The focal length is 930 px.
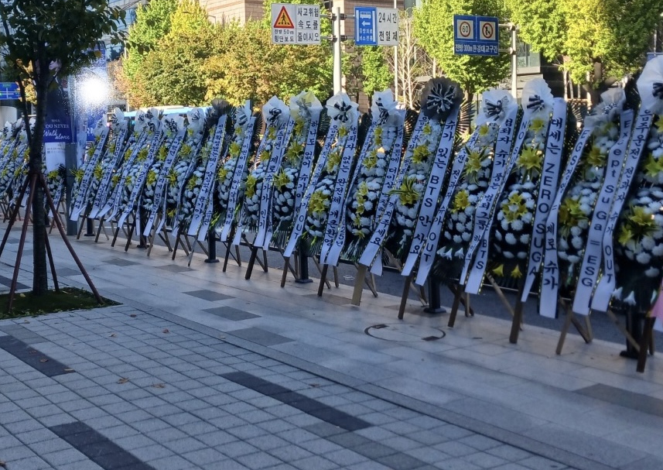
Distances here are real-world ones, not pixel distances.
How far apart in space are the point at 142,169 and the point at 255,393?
26.8ft

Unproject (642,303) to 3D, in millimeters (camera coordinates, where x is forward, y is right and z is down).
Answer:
(6800, 2287, 506)

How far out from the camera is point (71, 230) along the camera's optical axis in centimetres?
1759

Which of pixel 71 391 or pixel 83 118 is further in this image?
pixel 83 118

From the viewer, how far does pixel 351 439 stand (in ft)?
18.9

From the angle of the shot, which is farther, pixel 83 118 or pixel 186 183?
pixel 83 118

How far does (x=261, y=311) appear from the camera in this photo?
32.5 feet

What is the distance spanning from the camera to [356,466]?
17.3ft

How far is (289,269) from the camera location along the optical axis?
1243cm

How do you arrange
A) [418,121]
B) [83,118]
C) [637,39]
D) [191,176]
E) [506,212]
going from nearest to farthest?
[506,212] → [418,121] → [191,176] → [83,118] → [637,39]

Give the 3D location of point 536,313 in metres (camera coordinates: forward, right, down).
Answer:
(9.70, 2.15, 0.83)

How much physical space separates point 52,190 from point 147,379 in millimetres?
11480

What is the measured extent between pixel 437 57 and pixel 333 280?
34.9 m

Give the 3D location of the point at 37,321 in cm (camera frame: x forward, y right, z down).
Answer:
(957, -300, 89)

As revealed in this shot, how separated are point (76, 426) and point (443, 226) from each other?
12.9 ft

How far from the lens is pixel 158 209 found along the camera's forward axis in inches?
541

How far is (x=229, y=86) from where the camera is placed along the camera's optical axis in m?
48.1

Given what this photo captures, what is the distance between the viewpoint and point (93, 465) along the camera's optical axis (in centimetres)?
532

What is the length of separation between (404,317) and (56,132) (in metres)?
9.61

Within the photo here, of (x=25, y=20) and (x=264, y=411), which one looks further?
(x=25, y=20)

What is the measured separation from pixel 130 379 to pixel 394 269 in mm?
4495

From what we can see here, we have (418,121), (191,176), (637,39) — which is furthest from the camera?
(637,39)

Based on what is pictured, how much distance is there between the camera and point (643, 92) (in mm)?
6994
